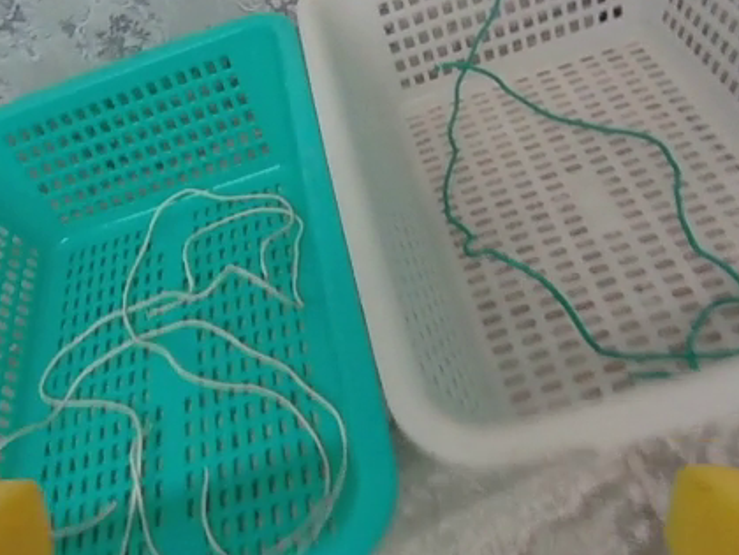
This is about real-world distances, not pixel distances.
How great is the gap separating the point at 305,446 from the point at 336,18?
269 millimetres

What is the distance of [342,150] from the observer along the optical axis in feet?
1.09

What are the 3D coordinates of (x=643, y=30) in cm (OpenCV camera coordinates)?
(19.0, -17.2, 47.4)

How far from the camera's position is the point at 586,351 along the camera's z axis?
1.149 feet

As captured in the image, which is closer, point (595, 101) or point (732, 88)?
point (732, 88)

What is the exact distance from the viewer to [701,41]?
1.400 feet

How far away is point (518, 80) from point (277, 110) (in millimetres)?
171

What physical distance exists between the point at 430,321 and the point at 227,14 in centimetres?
28.8

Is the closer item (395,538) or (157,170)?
(395,538)

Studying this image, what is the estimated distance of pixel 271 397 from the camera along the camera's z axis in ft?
1.25

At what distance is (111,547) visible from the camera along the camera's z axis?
352 millimetres

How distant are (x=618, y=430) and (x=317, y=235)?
148 millimetres

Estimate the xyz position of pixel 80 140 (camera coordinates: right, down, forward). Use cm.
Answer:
(-20.0, -9.5, 46.3)

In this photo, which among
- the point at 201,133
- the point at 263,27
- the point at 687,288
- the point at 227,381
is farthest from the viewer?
the point at 201,133

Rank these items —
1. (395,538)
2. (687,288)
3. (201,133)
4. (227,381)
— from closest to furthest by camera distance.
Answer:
(395,538), (687,288), (227,381), (201,133)

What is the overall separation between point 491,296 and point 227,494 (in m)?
0.17

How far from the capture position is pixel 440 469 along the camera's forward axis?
1.109 feet

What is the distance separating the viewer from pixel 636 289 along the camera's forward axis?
36.3 cm

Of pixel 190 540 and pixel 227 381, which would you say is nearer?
pixel 190 540

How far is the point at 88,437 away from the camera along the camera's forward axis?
39.8 cm

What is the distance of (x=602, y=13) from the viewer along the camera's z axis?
1.573 ft

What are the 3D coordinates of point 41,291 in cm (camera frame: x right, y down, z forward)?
(-22.7, 1.0, 46.8)

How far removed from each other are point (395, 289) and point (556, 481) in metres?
0.12
